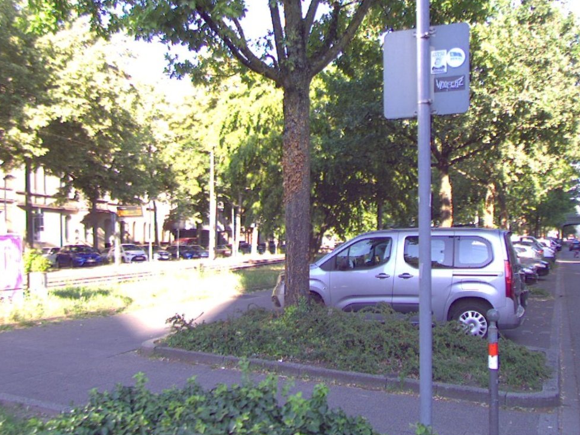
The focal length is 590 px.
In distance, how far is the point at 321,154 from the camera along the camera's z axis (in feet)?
64.9

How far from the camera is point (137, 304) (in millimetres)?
12399

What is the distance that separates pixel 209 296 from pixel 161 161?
102 feet

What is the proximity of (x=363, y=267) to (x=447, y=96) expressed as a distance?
23.2ft

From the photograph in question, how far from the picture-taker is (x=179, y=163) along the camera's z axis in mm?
44705

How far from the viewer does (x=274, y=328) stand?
7.81m

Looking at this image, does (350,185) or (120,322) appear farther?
(350,185)

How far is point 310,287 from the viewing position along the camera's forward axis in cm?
822

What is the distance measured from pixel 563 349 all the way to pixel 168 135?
40.8 meters

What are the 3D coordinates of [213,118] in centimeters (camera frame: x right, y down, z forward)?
(-361, -446, 2784)

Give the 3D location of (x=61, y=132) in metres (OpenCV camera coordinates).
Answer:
(-10.79, -3.85, 27.83)

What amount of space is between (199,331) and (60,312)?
14.1ft

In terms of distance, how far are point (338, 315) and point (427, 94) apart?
215 inches

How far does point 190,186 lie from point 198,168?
1.49 meters

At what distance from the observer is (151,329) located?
31.2ft

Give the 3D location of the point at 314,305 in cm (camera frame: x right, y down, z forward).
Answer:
(34, 117, 813)

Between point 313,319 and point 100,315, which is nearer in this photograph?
point 313,319

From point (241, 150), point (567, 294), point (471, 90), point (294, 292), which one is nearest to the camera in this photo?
point (471, 90)

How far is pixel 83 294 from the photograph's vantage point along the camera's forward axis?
39.7 ft

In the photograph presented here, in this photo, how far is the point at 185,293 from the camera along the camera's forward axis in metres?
14.2

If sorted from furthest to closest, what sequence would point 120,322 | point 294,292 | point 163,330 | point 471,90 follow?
1. point 120,322
2. point 163,330
3. point 294,292
4. point 471,90

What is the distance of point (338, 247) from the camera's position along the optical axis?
10.1m

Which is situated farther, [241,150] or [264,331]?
[241,150]
